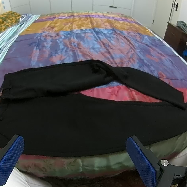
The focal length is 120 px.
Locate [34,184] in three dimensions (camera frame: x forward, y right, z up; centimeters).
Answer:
(30.6, -19.3, -31.7)

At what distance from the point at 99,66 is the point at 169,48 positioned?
2.509 ft

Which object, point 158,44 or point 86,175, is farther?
point 158,44

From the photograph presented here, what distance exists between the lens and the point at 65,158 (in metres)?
0.29

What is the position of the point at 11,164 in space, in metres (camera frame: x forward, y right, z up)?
(0.068, -0.063, -0.056)

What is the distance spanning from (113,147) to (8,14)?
1.63 m

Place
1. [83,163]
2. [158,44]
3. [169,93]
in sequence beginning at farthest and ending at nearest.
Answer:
[158,44], [169,93], [83,163]

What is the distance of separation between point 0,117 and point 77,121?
0.27m

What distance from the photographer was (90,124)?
1.184 feet

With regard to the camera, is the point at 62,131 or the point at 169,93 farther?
the point at 169,93

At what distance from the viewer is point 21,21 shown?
1.06 m

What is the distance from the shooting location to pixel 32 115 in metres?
0.36

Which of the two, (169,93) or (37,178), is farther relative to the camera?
(169,93)

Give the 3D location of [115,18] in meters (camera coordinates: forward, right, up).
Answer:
(1.269, 0.290, 0.900)

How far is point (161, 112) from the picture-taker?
1.353 ft

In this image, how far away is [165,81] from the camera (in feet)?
1.83

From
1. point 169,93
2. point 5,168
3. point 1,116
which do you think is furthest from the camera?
point 169,93

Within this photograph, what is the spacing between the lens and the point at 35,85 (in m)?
0.43

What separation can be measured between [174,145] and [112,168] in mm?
254

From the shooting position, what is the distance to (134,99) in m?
0.46

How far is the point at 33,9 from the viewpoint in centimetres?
171.2

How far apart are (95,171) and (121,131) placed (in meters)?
0.14

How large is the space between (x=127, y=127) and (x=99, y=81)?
212mm
